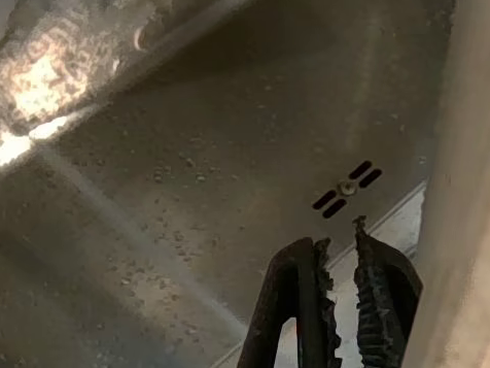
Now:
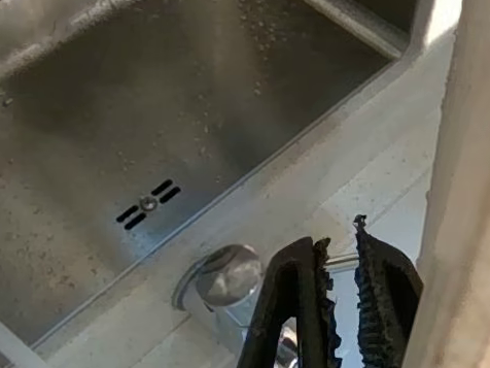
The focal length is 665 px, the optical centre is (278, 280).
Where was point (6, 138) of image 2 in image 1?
[186, 117]
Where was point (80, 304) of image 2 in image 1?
hidden
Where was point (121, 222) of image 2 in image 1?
[319, 209]
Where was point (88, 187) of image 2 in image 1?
[278, 170]
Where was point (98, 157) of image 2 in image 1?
[286, 136]
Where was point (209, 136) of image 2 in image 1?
[407, 111]
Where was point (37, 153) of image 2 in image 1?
[220, 132]
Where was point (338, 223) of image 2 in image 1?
out of view
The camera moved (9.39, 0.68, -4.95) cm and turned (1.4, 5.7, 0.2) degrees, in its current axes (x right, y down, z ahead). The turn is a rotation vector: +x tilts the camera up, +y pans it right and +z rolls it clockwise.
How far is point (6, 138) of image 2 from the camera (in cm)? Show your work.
In image 1: (186, 117)
Lens distortion: small
Without the rotation = (186, 117) rotated by (-1.4, -5.7, -0.2) degrees = (118, 132)
Shift in x = 118 − 6 = 112 px
Pixels from centre = 118 − 278 = -160 px
Depth = (focal length × move right − pixels from centre × move ahead) ÷ shift = (665 × 9.39 − (-160) × (-4.95)) ÷ 112 = (6244.35 − 792) ÷ 112 = 5452.35 ÷ 112 = 48.7 cm
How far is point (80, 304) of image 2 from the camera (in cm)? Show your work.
In image 1: hidden, so can't triangulate
Estimated depth ≈ 44.1 cm
